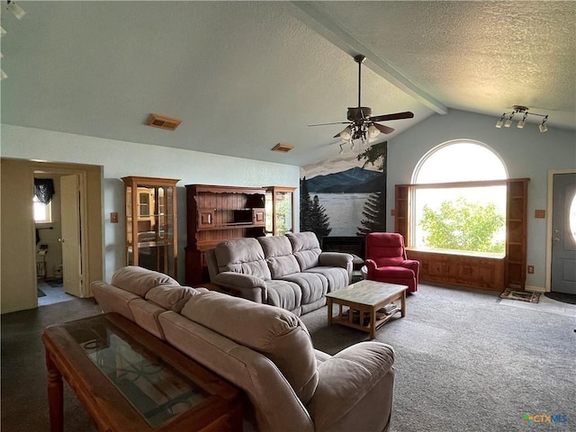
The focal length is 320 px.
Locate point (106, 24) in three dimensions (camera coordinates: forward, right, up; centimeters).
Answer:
(271, -153, 161)

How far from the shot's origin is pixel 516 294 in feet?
16.9

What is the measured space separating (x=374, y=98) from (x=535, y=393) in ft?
13.7

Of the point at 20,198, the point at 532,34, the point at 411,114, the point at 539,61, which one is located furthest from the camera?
the point at 20,198

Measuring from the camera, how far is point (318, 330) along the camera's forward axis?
12.2 ft

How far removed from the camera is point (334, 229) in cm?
761

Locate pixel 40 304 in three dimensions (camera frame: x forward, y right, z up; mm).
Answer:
(4695, -3624, -1296)

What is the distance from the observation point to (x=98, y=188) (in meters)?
5.13

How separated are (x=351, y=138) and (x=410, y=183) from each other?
358 centimetres

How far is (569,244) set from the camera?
200 inches

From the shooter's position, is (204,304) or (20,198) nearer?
(204,304)

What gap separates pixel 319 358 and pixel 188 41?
3027 mm

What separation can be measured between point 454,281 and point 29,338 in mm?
6240

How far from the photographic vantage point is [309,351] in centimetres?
141

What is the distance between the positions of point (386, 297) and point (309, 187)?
4.38 meters

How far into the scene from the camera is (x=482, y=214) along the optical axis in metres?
6.02

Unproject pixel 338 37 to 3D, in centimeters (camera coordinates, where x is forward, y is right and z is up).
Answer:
(312, 49, 174)

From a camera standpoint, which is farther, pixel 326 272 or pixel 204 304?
pixel 326 272

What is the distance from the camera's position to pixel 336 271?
4.89 m

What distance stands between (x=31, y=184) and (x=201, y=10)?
3.64 meters

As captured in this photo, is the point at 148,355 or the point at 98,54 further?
the point at 98,54

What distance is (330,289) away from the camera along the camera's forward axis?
466cm

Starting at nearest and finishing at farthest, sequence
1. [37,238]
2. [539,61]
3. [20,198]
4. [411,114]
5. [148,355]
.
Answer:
[148,355] → [539,61] → [411,114] → [20,198] → [37,238]
